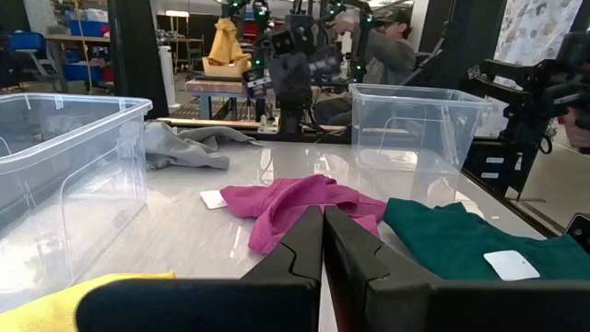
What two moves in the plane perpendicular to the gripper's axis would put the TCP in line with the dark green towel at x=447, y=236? 176 mm right, 149 mm down.
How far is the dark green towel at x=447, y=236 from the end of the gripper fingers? Around 320 mm.
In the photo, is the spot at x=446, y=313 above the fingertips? No.
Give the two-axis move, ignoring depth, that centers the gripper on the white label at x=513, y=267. 232 mm right, 162 mm down.
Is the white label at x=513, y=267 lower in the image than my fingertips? Yes.
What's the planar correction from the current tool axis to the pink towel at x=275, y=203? 37 mm left, 104 mm down.
